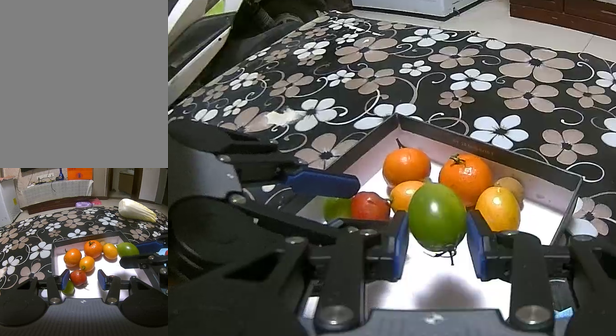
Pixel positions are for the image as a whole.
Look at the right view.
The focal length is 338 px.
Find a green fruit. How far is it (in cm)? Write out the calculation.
Location: (436, 218)
Edges: (437, 183), (437, 252)
Span in the image = 252 − 183 = 69 px
Actual span ≈ 3.1 cm
Depth = focal length × actual span / span in the image = 338 × 3.1 / 69 = 15.2 cm
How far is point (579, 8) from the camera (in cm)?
152.6
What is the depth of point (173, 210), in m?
0.101
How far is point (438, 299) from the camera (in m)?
0.204
